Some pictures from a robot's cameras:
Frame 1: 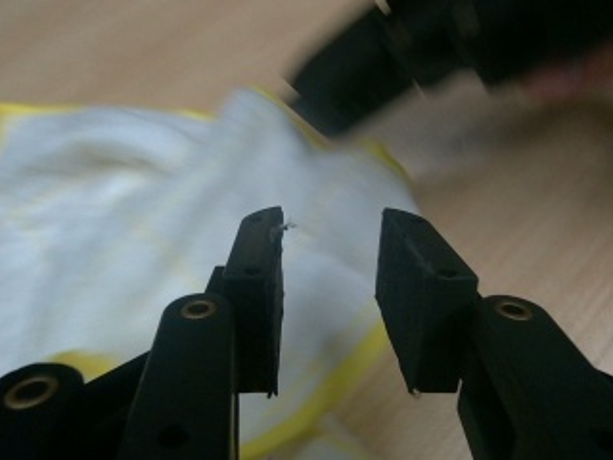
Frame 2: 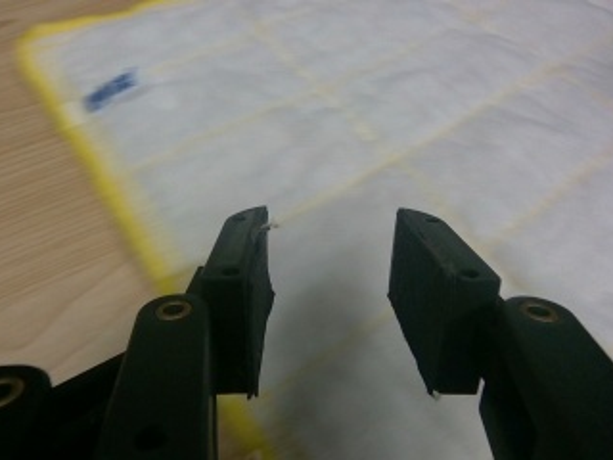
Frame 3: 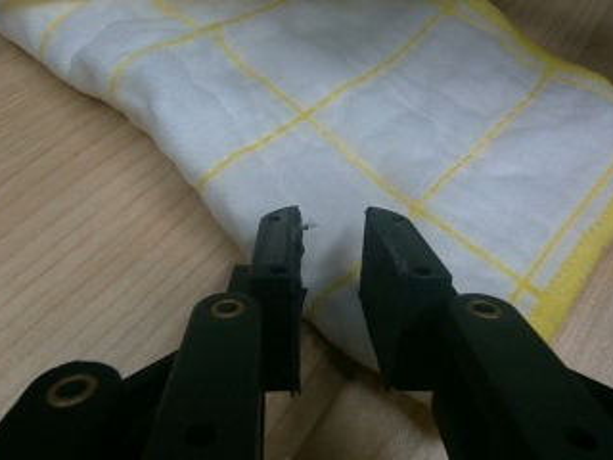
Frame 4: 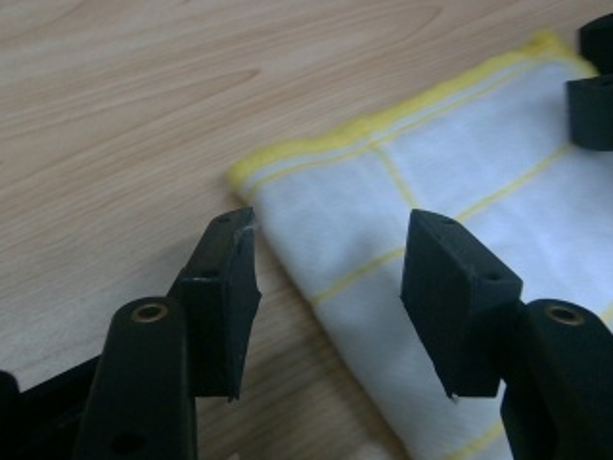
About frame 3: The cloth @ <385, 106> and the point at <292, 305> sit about 10.0 cm from each other.
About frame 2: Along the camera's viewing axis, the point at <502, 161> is 16.2 cm out.
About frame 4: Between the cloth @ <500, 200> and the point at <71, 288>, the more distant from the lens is the cloth @ <500, 200>.
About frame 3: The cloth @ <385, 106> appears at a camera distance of 14.9 cm.
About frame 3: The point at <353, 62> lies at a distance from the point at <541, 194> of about 8.1 cm.
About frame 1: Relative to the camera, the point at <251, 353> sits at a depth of 7.5 cm.
